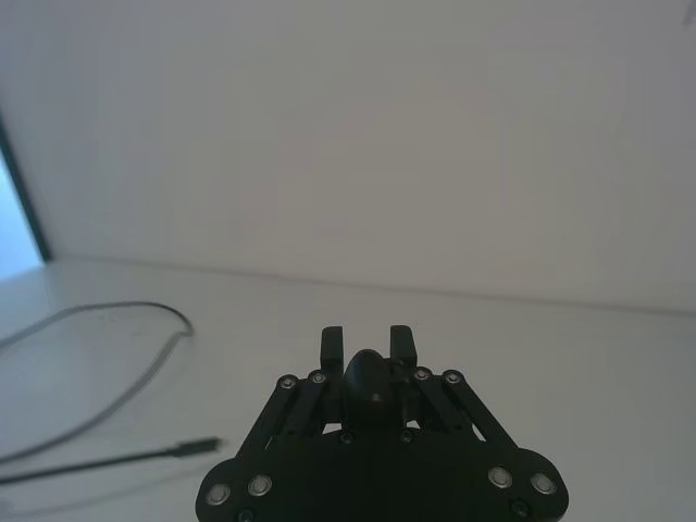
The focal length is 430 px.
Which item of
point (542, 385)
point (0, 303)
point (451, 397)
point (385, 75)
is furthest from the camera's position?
point (0, 303)

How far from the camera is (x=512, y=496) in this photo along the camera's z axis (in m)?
0.095

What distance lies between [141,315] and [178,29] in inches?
15.86

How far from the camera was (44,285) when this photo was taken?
69.1cm

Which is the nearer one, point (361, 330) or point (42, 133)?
point (361, 330)

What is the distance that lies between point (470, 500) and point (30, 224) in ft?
3.377

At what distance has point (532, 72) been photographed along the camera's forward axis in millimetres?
467

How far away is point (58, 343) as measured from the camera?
0.535 metres

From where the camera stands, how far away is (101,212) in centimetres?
79.3

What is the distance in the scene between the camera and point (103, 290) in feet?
2.192

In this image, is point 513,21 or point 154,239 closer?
point 513,21

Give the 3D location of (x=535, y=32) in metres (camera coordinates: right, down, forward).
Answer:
(0.198, -0.244, 0.451)

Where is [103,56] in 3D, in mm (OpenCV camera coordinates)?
(-379, -315, 650)

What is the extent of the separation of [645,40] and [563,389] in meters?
0.357

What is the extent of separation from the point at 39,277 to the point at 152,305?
268 mm

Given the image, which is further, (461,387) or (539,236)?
(539,236)

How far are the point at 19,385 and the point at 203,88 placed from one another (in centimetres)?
44.2

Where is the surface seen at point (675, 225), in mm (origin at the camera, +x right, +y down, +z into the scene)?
(369, -40, 479)

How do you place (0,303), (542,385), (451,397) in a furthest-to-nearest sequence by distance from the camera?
(0,303)
(542,385)
(451,397)

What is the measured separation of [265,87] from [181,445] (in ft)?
1.494

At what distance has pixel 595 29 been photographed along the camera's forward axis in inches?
17.10

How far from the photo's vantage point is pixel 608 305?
0.555m

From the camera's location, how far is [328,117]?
572 millimetres
